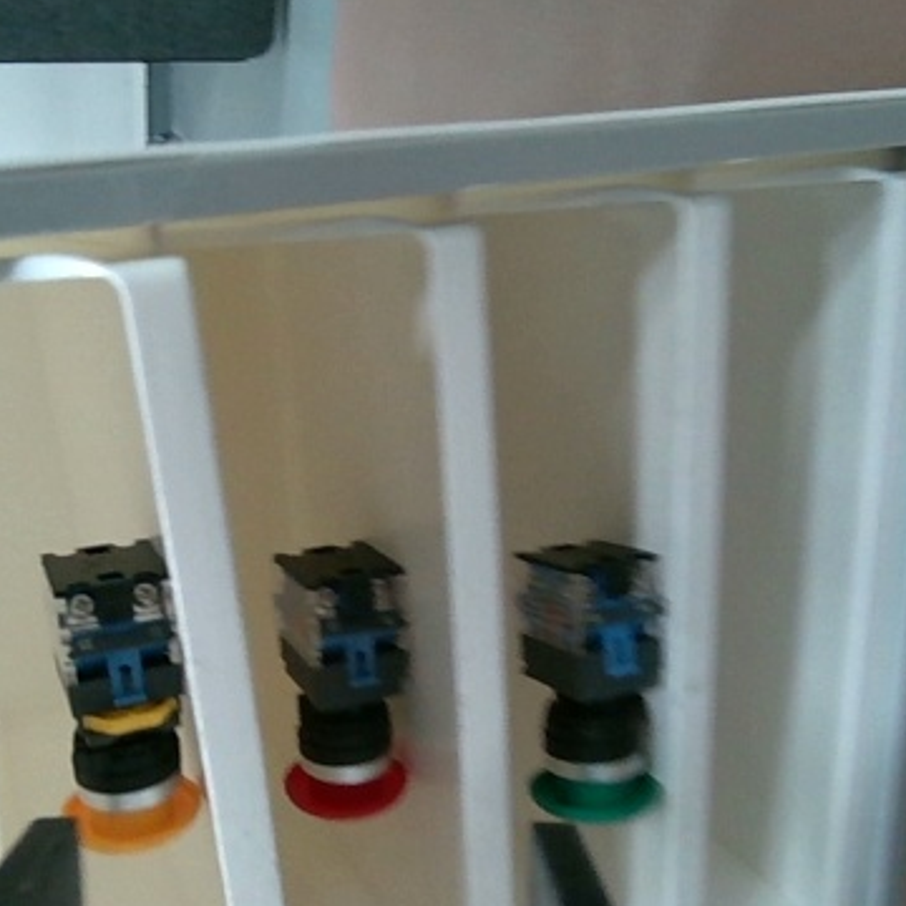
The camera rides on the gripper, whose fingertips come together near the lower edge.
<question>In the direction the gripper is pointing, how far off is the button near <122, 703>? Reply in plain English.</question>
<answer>6.2 cm ahead.</answer>
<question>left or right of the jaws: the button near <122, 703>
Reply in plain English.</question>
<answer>Pretty sure it's left.</answer>
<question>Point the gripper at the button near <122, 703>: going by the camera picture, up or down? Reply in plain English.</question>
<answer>It's up.</answer>
